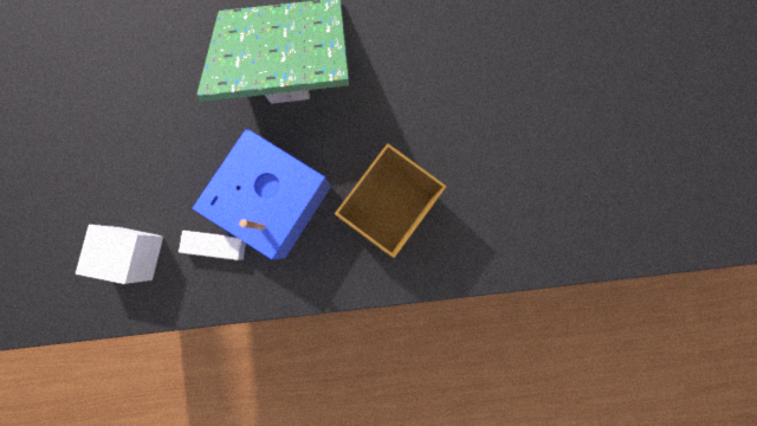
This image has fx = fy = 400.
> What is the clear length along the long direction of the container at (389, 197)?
0.095 m
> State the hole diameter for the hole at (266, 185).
0.030 m
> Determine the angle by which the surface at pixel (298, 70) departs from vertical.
59 degrees
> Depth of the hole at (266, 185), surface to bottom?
0.009 m
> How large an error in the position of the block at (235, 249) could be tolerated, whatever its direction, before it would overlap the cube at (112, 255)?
0.034 m
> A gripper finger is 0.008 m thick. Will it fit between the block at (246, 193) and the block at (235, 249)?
no
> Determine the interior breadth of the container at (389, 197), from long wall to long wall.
0.078 m
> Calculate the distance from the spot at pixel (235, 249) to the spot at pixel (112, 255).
0.135 m
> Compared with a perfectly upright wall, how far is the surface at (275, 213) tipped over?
90 degrees
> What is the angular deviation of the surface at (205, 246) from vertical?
90 degrees
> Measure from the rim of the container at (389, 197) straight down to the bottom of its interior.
0.076 m
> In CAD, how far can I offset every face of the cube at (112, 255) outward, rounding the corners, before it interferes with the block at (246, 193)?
0.073 m
